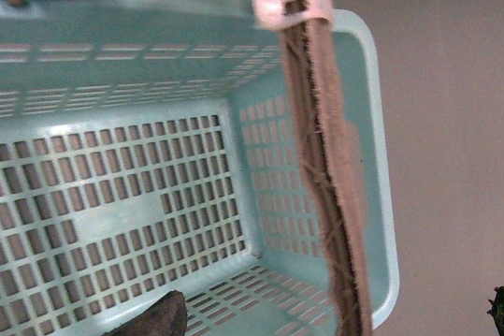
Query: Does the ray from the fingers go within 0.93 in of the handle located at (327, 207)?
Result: yep
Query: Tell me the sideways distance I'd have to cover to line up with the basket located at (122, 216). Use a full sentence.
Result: The TCP must translate sideways to align with the basket located at (122, 216), by 185 mm to the left.
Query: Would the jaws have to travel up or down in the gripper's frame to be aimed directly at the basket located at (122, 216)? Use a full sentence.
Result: To aim directly at the basket located at (122, 216), the end effector must shift, in its own frame, down.
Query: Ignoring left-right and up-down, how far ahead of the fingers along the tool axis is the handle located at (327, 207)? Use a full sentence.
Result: Ignoring sideways offset, the handle located at (327, 207) is ahead of the fingertips along the tool axis by 34 mm.
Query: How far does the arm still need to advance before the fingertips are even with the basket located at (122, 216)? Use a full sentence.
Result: In the pointing direction, the distance still to close between the jaws and the basket located at (122, 216) is 249 mm.
